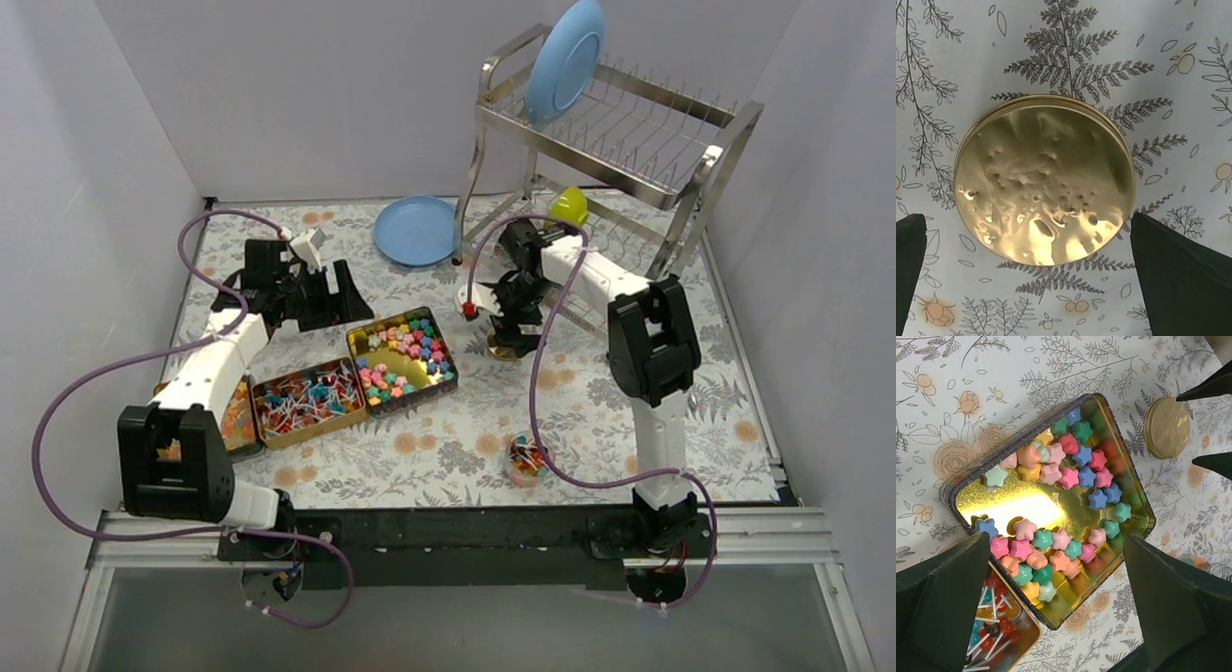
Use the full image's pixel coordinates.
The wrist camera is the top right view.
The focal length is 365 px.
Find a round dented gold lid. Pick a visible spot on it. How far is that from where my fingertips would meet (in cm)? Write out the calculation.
Where the fingertips would meet: pixel (1027, 222), depth: about 14.9 cm
Round dented gold lid: pixel (1044, 181), depth: about 16.0 cm
Forward = object depth - fingertip depth = 16.0 - 14.9 = 1.1 cm
Right of the fingertips: about 0.7 cm
Down from the fingertips: about -1.6 cm
Distance = sqrt(forward^2 + right^2 + down^2) = sqrt(1.1^2 + 0.7^2 + (-1.6)^2) = 2.1 cm
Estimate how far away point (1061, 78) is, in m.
0.154
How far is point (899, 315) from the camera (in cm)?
11.9
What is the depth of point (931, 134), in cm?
16.6
